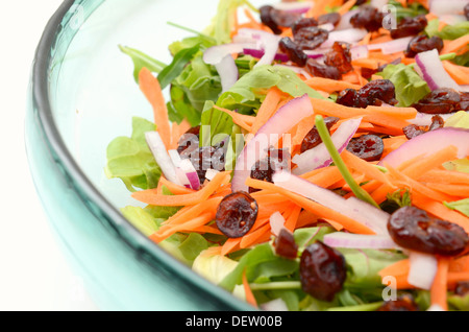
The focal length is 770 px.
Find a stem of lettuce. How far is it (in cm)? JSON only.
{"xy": [341, 163], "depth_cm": 23.5}
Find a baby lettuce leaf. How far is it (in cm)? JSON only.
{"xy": [133, 158], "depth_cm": 30.0}
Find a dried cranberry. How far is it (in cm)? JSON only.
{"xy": [369, 94], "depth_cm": 28.4}
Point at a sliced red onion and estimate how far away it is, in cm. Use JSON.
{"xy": [334, 202], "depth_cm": 23.8}
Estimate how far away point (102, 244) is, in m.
0.208
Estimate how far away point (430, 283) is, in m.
0.212
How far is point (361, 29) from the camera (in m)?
0.350
